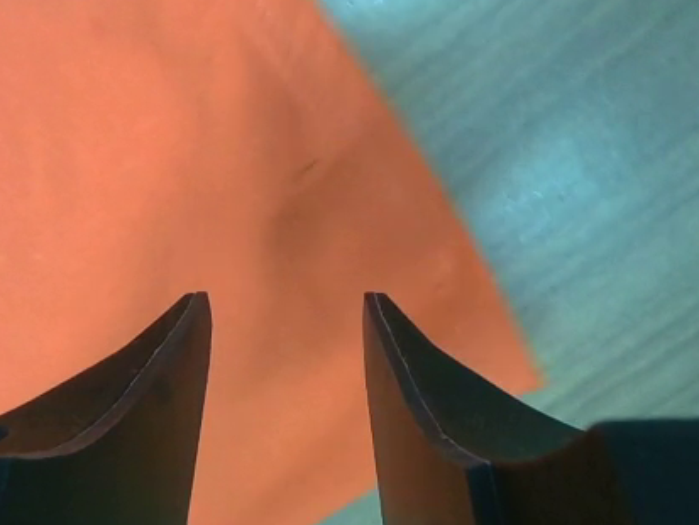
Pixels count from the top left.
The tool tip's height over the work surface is 48 millimeters.
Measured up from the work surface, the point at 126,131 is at 0 millimeters.
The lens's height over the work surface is 187 millimeters.
